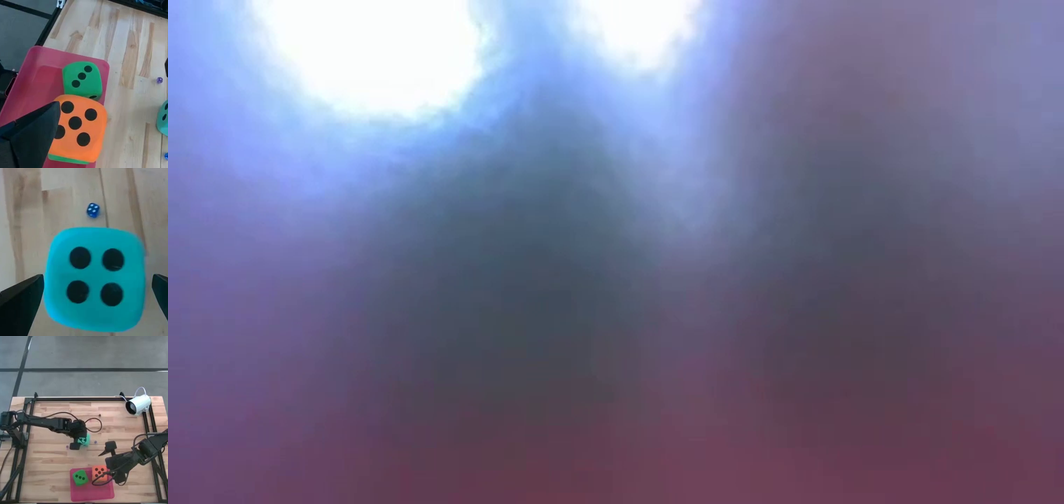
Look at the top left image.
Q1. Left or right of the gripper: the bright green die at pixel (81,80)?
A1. From what I can see, left.

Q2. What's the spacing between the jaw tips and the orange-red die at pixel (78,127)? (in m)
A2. The orange-red die at pixel (78,127) is 0.103 metres away.

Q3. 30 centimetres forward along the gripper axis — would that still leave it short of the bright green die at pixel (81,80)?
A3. no

